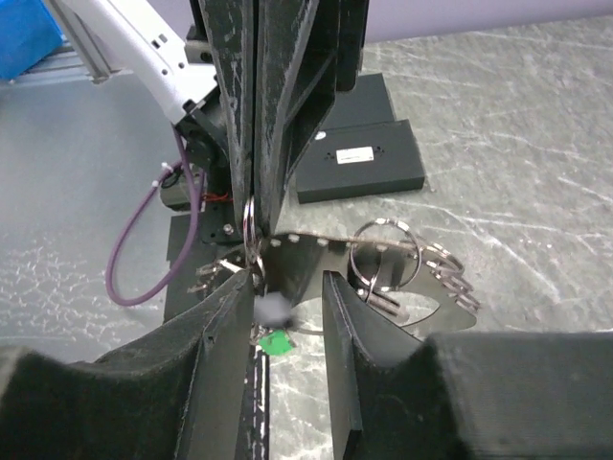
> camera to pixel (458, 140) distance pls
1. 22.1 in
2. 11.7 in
1.
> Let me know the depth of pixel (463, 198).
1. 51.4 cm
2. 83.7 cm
1.
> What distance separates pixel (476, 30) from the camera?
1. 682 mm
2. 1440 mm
1.
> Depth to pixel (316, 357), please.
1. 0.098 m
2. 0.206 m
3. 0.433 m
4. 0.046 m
3.
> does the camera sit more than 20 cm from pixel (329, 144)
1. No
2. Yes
2.
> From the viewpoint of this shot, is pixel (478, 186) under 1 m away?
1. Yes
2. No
1.
